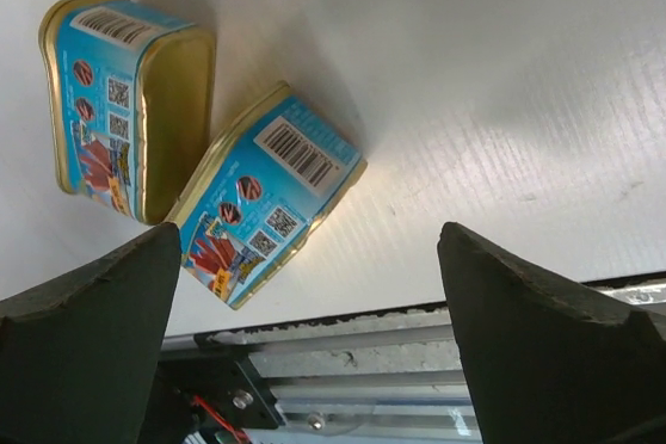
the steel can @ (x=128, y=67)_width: 6.9 cm
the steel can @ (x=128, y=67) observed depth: 17.9 cm
